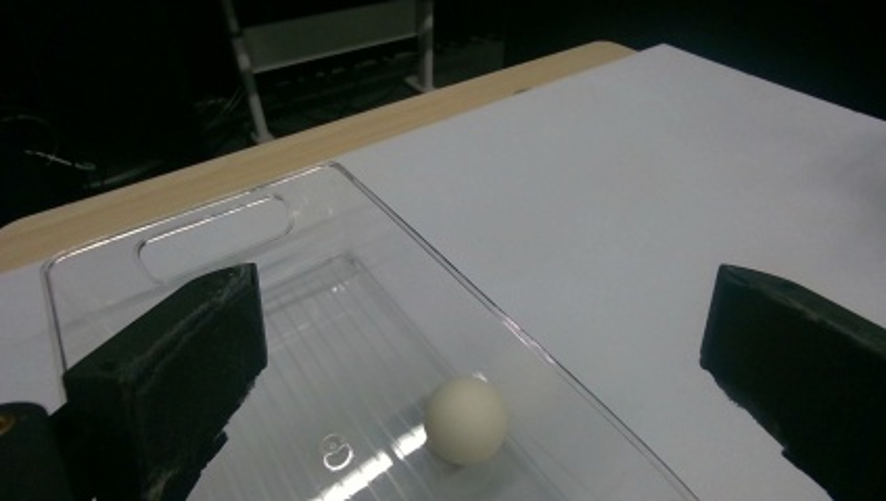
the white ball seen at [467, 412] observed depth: 20.6 centimetres
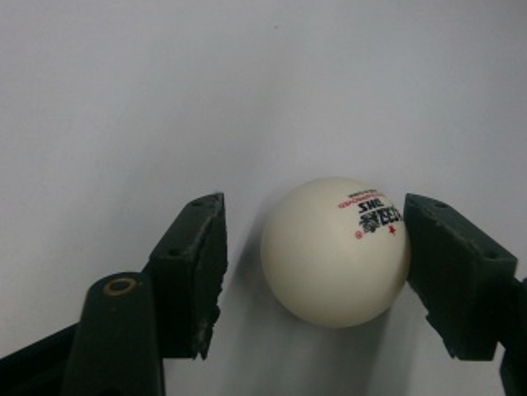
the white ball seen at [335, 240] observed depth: 8.1 centimetres
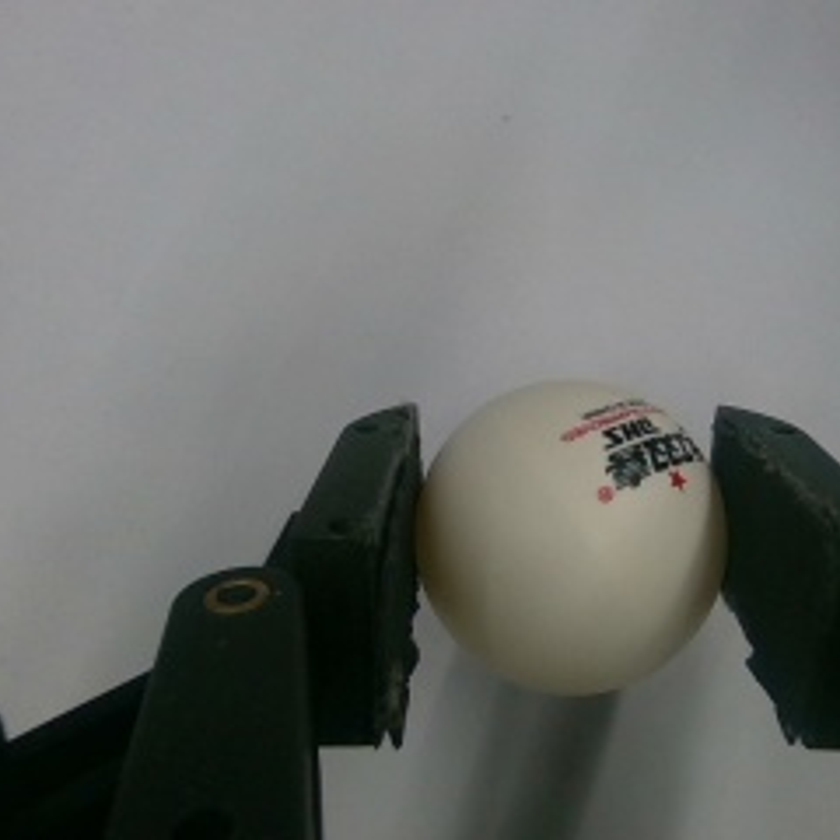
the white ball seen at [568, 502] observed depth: 7.1 centimetres
